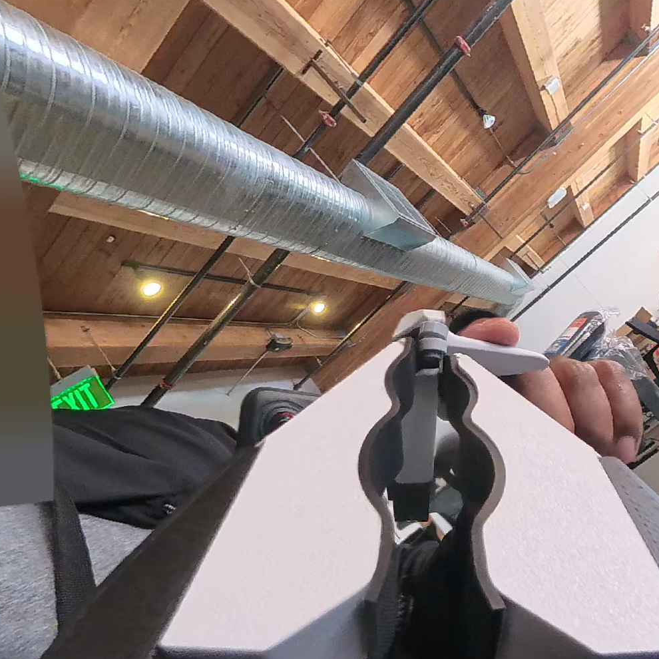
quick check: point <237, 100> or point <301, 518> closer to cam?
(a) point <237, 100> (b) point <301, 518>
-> (b) point <301, 518>
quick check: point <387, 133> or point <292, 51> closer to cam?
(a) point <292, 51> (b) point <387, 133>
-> (a) point <292, 51>
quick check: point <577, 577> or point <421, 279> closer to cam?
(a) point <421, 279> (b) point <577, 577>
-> (b) point <577, 577>
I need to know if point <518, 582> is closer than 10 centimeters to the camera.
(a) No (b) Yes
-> (b) Yes
